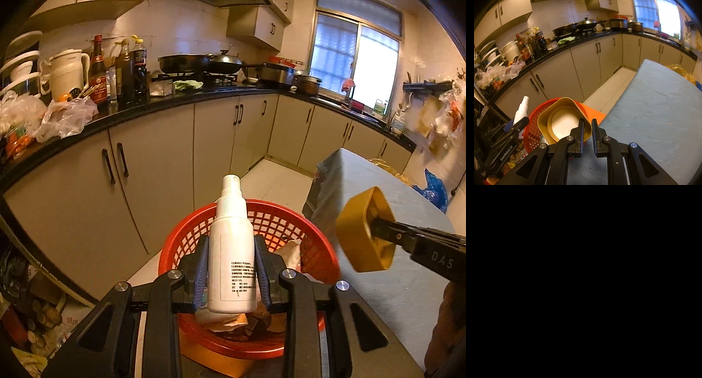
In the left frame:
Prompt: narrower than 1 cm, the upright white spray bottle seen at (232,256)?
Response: no

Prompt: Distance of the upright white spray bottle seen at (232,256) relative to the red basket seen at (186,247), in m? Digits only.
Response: 0.144

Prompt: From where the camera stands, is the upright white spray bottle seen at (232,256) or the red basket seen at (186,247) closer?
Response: upright white spray bottle

